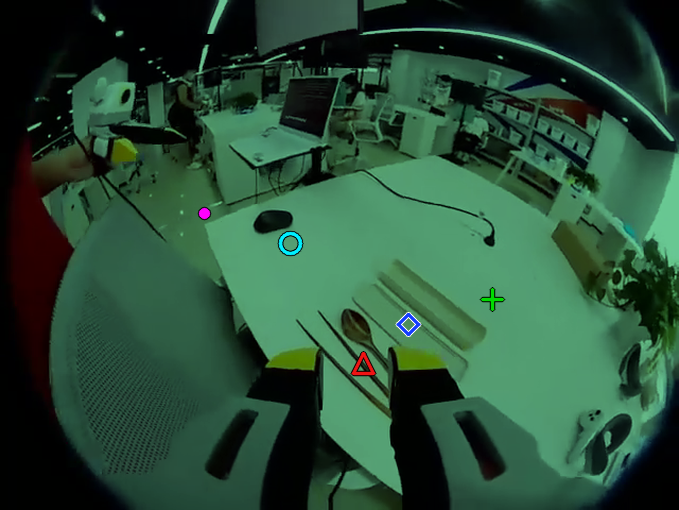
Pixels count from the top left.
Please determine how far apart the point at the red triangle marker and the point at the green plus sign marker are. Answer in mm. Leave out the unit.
317

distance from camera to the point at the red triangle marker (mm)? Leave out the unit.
307

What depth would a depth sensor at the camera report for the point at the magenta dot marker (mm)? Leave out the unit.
2010

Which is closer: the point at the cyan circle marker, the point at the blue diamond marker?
point at the blue diamond marker

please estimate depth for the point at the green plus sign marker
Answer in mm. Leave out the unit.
412

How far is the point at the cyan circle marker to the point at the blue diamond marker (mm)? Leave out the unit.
310

